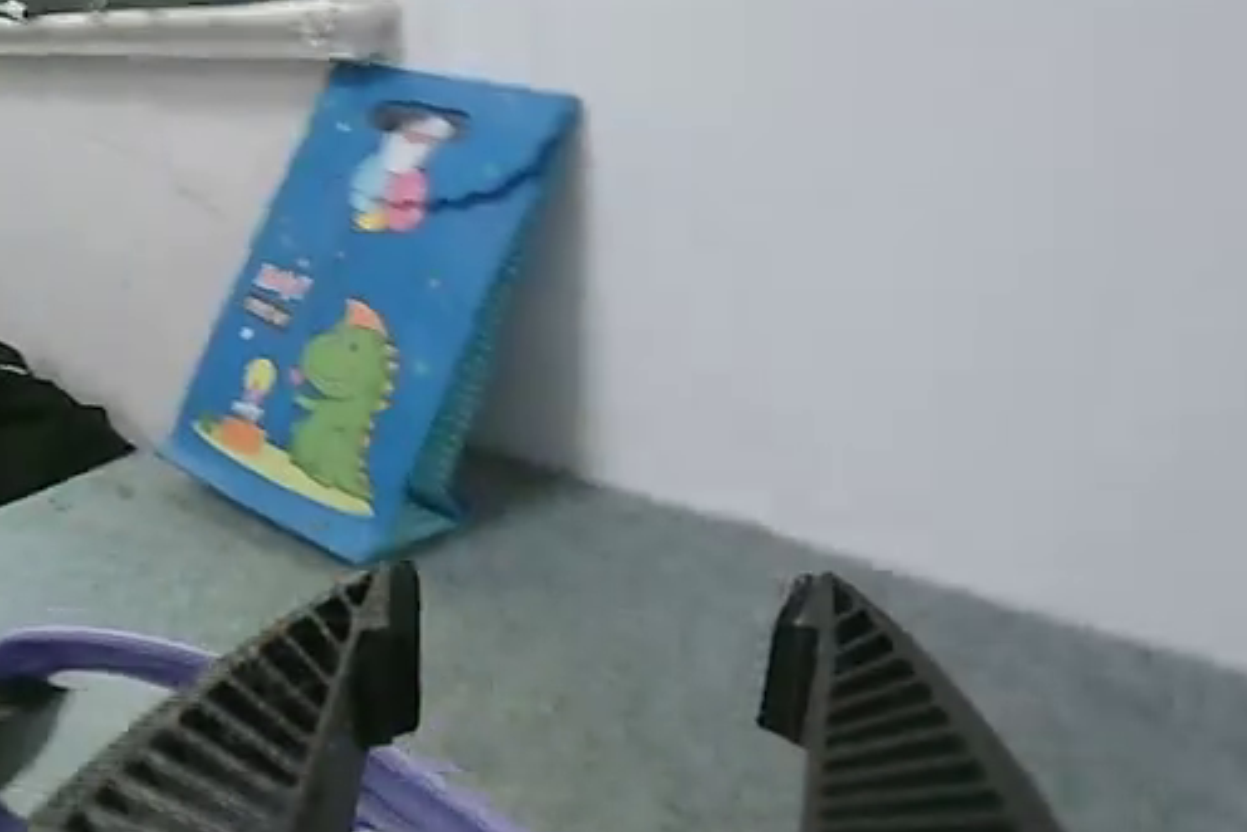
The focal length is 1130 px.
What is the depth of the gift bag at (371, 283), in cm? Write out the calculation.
Physical size ~ 26.6 cm
Endpoints: (294, 531), (436, 75)
Size in pixels = sqrt((436 - 294)**2 + (531 - 75)**2) = 478 px
Distance = focal length * physical size / size in pixels = 1130 * 26.6 / 478 = 62.9 cm
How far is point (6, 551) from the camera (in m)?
0.624
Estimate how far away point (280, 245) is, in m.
0.678
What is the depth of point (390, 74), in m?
0.668
